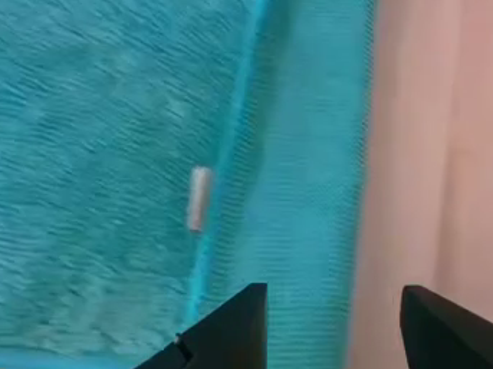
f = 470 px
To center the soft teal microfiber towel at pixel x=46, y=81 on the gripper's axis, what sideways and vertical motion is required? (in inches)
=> left 3.5in, up 1.9in
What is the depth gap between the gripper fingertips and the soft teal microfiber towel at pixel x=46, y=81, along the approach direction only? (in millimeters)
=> 56mm
